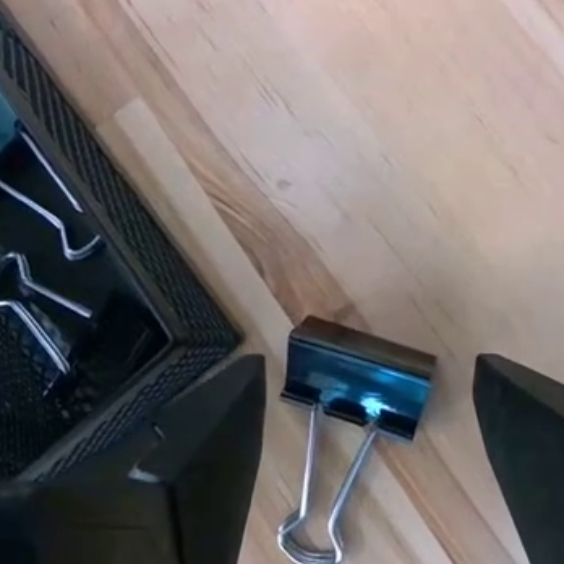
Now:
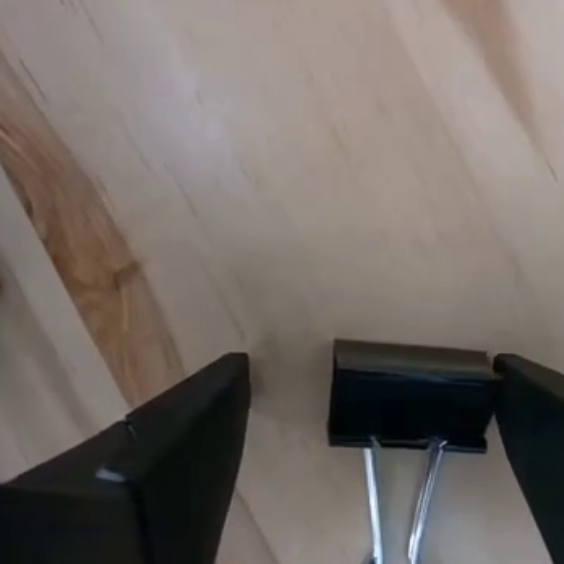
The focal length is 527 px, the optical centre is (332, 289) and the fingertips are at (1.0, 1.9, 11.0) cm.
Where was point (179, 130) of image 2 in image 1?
[373, 186]
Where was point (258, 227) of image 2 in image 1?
[453, 258]
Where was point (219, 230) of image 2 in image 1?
[419, 266]
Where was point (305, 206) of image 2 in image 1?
[493, 233]
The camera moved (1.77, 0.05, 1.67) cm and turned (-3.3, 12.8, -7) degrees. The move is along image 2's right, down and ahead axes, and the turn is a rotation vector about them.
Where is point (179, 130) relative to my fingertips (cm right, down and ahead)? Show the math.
In image 1: (373, 186)
Lens distortion: small
With the camera's turn undone = (373, 186) rotated by (3.3, -12.8, 7) degrees = (269, 152)
Shift in x = 269 - 179 = 90 px
Pixels from centre = 269 - 332 = -63 px
Depth = (focal length · move right - pixels from centre · move ahead) / shift = (527 · 1.77 - (-63) · 1.67) / 90 = (932.79 - (-105.21)) / 90 = 1038 / 90 = 11.5 cm
Right of the camera = (x - centre x) · depth / focal length = (179 - 332) · 11.5 / 527 = -3.3 cm
Down from the camera = (y - centre y) · depth / focal length = (130 - 289) · 11.5 / 527 = -3.5 cm
From the fingertips = (right, down, depth) - fingertips = (-3.3, -3.5, 11.5) - (1.0, 1.9, 11.0) = (-4.3, -5.4, 0.5) cm
If I closed now, would that point be between the fingertips? no
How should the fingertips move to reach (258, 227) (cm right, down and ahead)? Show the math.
In image 1: (453, 258)
Lens distortion: small
With the camera's turn undone = (453, 258) rotated by (3.3, -12.8, 7) degrees = (338, 236)
Shift in x = 338 - 258 = 80 px
Pixels from centre = 338 - 332 = 6 px
Depth = (focal length · move right - pixels from centre · move ahead) / shift = (527 · 1.77 - 6 · 1.67) / 80 = (932.79 - 10.02) / 80 = 922.77 / 80 = 11.5 cm
Right of the camera = (x - centre x) · depth / focal length = (258 - 332) · 11.5 / 527 = -1.6 cm
Down from the camera = (y - centre y) · depth / focal length = (227 - 289) · 11.5 / 527 = -1.4 cm
From the fingertips = (right, down, depth) - fingertips = (-1.6, -1.4, 11.5) - (1.0, 1.9, 11.0) = (-2.6, -3.3, 0.5) cm
If I closed now, would that point be between the fingertips? no
